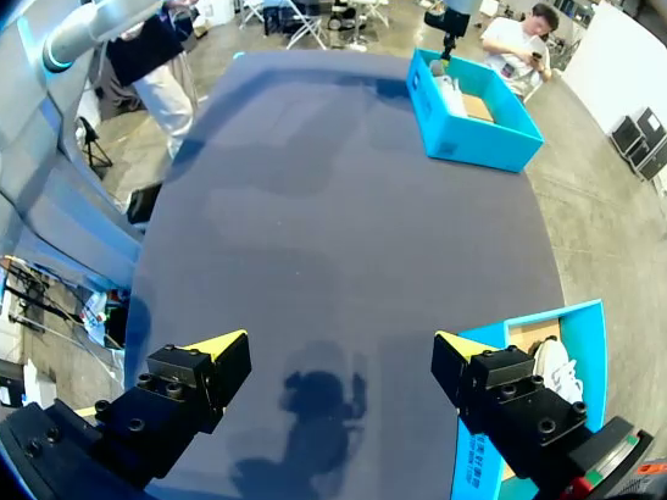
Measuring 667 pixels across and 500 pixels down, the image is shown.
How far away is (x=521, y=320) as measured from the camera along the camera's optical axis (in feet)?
0.921

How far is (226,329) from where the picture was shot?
40.0 cm

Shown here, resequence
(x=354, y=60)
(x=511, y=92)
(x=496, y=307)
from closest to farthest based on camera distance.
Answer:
1. (x=496, y=307)
2. (x=511, y=92)
3. (x=354, y=60)

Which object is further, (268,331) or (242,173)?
(242,173)

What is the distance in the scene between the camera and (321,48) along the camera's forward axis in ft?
7.342

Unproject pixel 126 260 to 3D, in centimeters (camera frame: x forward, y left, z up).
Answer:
(67.6, 71.9, -4.2)

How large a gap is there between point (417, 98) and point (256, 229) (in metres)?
0.556

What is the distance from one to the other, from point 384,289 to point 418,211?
18.3cm

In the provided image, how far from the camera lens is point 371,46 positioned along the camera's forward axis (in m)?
2.313

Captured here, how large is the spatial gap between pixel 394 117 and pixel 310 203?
358 millimetres

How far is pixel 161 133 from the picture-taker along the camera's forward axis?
5.357 feet

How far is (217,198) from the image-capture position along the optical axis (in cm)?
49.9

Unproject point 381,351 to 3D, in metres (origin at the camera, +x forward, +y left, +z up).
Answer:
(0.398, -0.078, -0.170)

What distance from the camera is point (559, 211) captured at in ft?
4.922

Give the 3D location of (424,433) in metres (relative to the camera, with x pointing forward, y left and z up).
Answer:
(0.339, -0.153, -0.318)

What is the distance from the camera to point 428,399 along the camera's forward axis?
0.365 metres

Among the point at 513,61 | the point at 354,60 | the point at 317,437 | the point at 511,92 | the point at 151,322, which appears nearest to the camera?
the point at 317,437

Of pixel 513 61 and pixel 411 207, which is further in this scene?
pixel 513 61

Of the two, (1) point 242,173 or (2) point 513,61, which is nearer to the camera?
(1) point 242,173

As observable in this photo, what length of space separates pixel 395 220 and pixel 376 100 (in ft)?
1.322

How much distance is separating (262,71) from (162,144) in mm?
1428

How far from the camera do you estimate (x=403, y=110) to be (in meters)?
0.634

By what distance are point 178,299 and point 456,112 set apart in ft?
2.469
